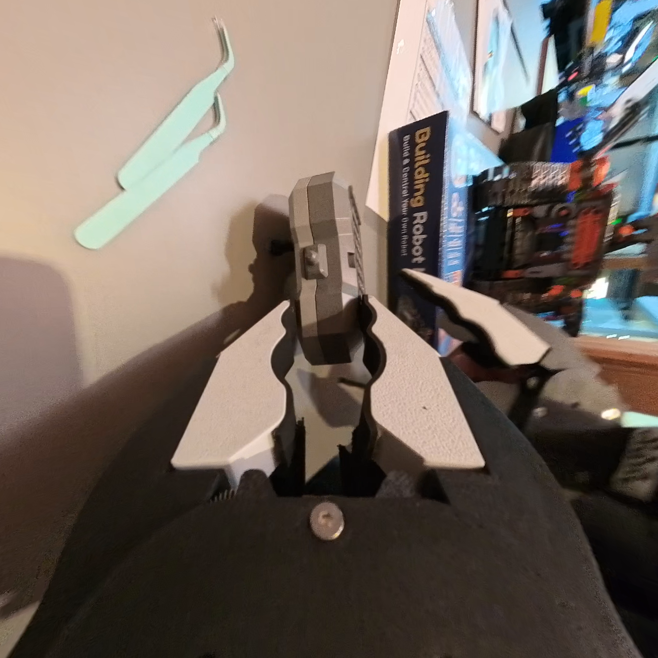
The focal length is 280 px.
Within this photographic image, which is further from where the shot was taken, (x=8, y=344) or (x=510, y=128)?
(x=510, y=128)

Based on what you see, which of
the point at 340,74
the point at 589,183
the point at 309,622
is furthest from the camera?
the point at 589,183

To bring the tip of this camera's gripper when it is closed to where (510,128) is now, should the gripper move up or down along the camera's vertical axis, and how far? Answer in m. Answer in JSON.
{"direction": "up", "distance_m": 0.443}

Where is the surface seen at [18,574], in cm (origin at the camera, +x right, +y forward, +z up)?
(-12.4, 11.0, -9.8)

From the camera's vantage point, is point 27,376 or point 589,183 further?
point 589,183

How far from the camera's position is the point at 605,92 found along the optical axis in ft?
12.259

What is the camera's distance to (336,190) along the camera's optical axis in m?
0.137

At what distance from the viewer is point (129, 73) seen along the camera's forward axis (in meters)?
0.116

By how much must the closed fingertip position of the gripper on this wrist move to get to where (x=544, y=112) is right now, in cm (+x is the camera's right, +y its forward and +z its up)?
(47.1, 45.2, 45.7)

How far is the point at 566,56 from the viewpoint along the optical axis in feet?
9.362

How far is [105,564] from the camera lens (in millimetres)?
47

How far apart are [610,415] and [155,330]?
258mm

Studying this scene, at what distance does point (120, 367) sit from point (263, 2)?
8.35 inches

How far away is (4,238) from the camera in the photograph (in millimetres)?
96

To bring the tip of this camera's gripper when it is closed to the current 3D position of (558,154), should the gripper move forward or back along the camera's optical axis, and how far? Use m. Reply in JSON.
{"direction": "forward", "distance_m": 0.756}

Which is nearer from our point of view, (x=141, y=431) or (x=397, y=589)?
(x=397, y=589)

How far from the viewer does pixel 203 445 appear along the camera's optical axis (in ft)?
0.216

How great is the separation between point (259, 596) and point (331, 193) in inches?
5.61

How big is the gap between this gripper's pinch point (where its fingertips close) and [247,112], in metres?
0.118

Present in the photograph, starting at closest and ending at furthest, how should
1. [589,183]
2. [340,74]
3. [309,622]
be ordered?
[309,622] → [340,74] → [589,183]

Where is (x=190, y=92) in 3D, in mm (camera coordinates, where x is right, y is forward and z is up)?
(-66, 131, 112)

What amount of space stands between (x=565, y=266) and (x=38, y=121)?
0.396m

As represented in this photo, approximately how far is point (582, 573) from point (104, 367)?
163 mm

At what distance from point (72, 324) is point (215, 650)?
126 millimetres

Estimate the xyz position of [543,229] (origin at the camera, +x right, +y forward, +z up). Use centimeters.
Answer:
(24.5, 31.5, 11.3)

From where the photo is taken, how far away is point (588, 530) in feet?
0.659

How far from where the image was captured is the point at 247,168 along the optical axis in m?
0.162
